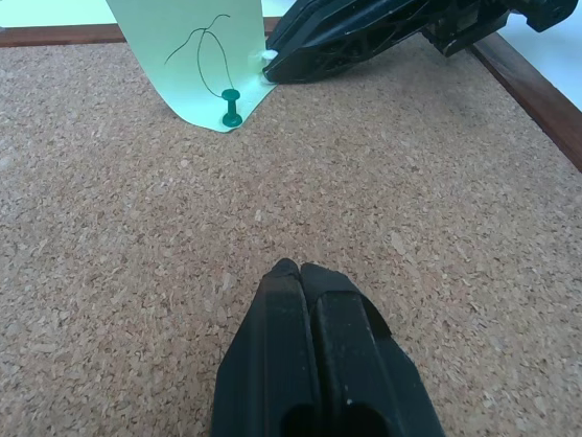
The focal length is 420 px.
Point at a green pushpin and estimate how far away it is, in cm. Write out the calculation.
Position in the image: (233, 119)
Edges: (231, 89), (232, 126)
Span in pixels = √((232 - 231)² + (126 - 89)²) = 37 px
Physical span ≈ 1.4 cm
Distance from the camera = focal length × physical span / span in pixels = 420 × 1.4 / 37 = 15.9 cm
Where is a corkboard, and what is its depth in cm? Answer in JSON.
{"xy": [108, 232], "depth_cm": 12.2}
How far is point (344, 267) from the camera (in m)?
0.114
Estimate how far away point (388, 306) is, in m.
0.105
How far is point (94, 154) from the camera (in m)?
0.147
